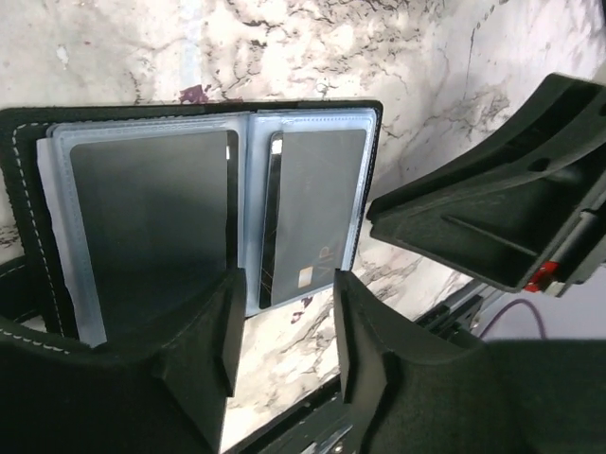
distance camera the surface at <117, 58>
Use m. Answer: ~0.105 meters
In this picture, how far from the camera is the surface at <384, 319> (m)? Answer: ~0.091 meters
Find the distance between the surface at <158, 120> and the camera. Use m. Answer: ~0.115 meters
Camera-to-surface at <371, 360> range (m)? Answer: ~0.061 meters
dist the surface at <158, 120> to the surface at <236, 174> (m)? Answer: ~0.033 meters
